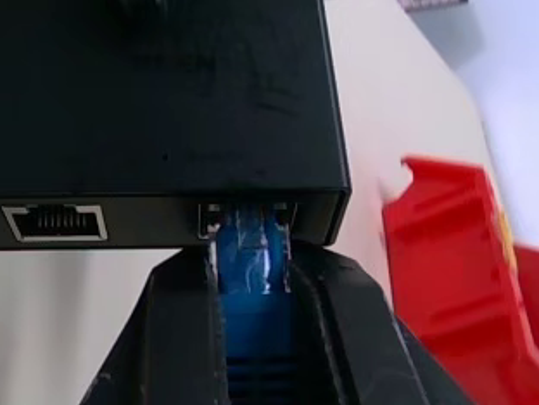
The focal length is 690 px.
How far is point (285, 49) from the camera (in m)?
0.115
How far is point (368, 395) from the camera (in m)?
0.064
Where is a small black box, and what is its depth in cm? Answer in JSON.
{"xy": [111, 125], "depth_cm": 10.8}
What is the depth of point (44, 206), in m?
0.105
